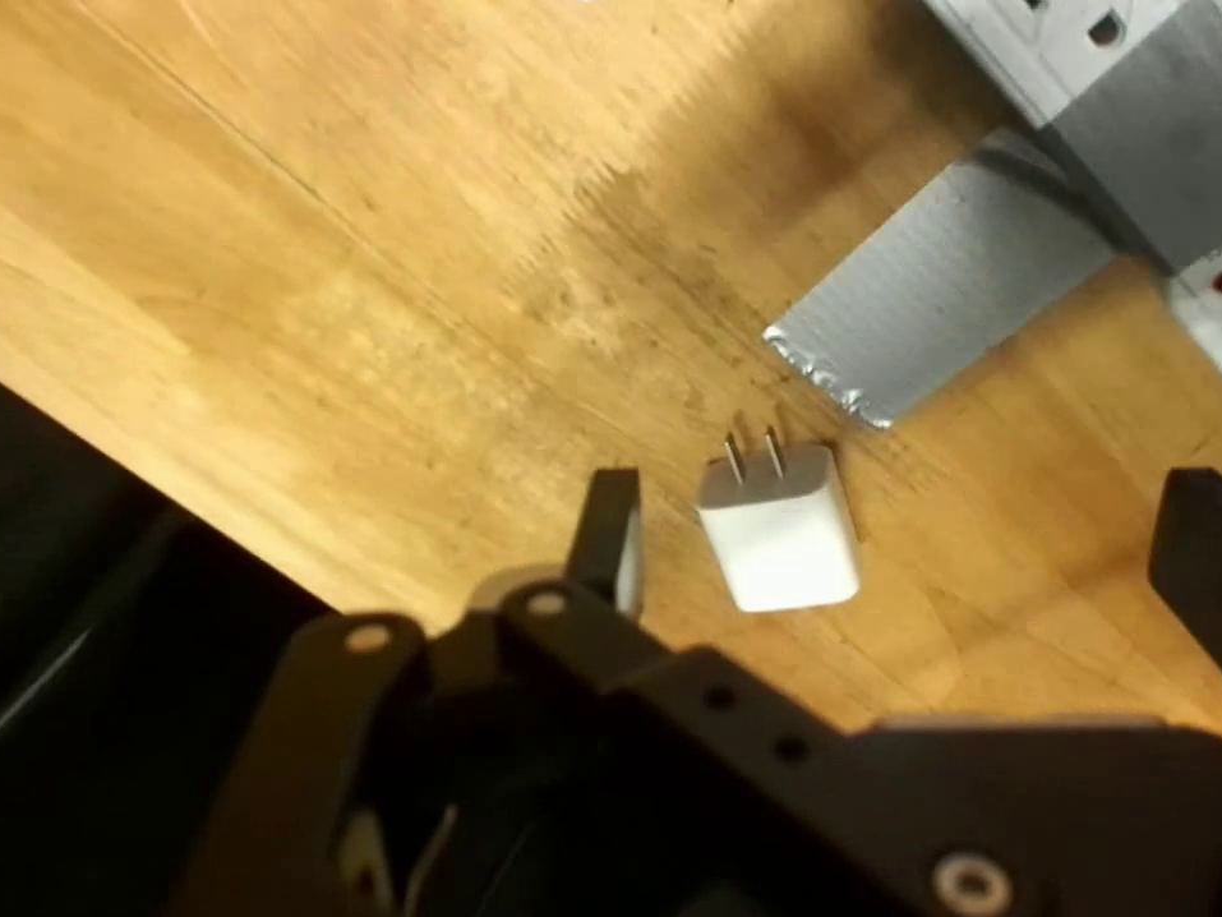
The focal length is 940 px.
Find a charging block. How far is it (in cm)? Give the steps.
Pixel: (783, 547)
Endpoints: (764, 437), (788, 610)
Span in pixels = sqrt((788 - 764)^2 + (610 - 437)^2) = 175 px
True span: about 5.4 cm
Distance = focal length * true span / span in pixels = 940 * 5.4 / 175 = 29.0 cm
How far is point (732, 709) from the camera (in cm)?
8.7
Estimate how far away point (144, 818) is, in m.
0.33
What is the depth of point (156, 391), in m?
0.32
